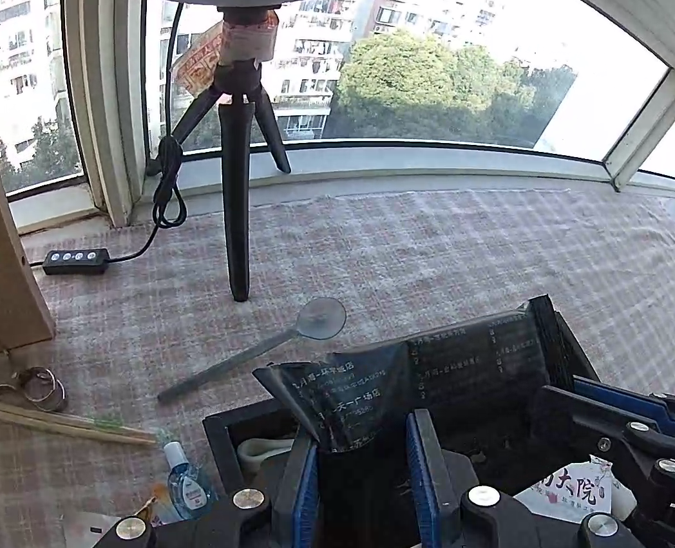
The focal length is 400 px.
Estimate the camera's range to the surface at <302, 448>. Give it in meters.
0.093
is the surface at <239, 242> further away than 0.4 m from cam
No
farther from camera: the surface at <581, 165> than the surface at <437, 361>?
Yes
depth from camera for the surface at <278, 322>
Give it in meters.
0.315
Tell me how far into the scene the surface at <187, 481> sits, measured from the camera. Give it in meters.
0.210
What's the distance to the surface at <239, 78> from the camera position, in meters?
0.229
If you measured straight from the surface at <239, 78> to the surface at <187, 481> with a ruler, what would you get, in meters?
0.256
